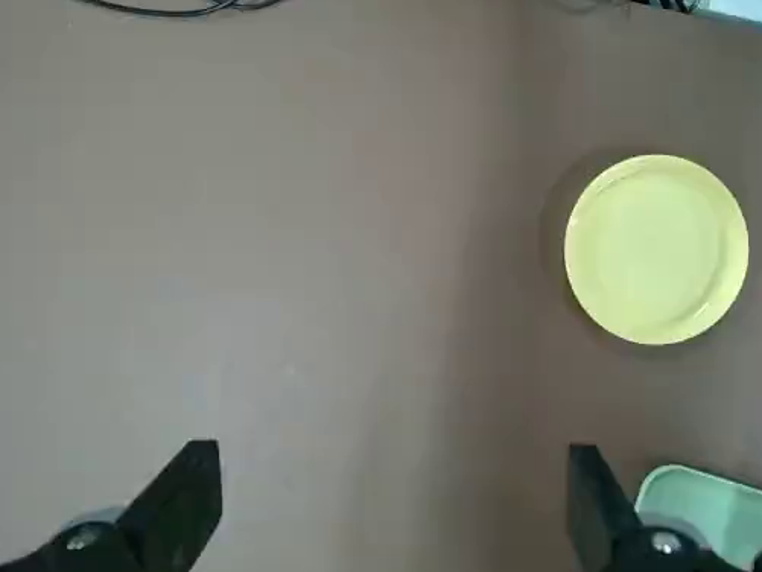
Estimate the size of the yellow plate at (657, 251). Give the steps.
True span ≈ 18.6 cm
Edge pixels: (656, 155), (656, 344)
Span in the image = 344 − 155 = 189 px
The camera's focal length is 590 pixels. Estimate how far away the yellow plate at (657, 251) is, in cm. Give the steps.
Depth = focal length × true span ÷ span in the image = 590 × 18.6 ÷ 189 = 58.1 cm
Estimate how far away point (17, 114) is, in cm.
55.9
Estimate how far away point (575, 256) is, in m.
0.58
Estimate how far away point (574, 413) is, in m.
0.59
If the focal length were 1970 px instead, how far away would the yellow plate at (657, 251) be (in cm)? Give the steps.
Depth = focal length × true span ÷ span in the image = 1970 × 18.6 ÷ 189 = 193.9 cm
